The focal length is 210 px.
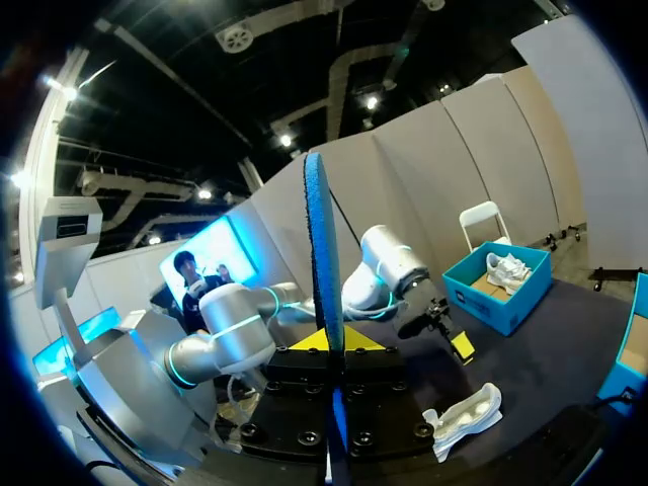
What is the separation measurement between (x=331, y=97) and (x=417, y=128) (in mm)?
3545

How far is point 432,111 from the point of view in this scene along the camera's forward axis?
1.623 m

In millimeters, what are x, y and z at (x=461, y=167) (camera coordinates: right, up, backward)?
(1204, 799, -1731)

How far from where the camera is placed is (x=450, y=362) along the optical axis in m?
0.545

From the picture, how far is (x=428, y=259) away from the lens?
204.3 centimetres

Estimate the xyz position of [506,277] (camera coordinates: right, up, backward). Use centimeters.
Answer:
(64.1, -11.0, -62.1)

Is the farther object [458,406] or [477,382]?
[477,382]

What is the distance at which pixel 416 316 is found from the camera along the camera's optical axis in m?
0.357

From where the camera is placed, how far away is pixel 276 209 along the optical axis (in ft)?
6.313

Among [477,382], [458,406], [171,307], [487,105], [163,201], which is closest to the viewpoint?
[458,406]

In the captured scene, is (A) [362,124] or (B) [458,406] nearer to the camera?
(B) [458,406]

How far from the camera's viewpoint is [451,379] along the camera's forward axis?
0.484 m

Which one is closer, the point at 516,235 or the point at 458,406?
the point at 458,406

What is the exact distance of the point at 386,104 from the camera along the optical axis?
444.7 centimetres

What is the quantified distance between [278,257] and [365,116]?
4.555 m

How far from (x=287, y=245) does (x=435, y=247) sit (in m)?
1.512

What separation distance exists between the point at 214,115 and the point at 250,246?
3263 millimetres

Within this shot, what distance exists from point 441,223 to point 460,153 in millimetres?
744

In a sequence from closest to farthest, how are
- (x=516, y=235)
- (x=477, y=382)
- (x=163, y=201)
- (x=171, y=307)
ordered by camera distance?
(x=477, y=382) → (x=516, y=235) → (x=171, y=307) → (x=163, y=201)

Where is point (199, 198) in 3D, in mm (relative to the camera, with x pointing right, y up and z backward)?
(-3486, 1262, -4447)

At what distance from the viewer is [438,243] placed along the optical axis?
2030mm

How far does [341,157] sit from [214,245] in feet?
4.769

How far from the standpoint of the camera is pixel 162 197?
3709mm
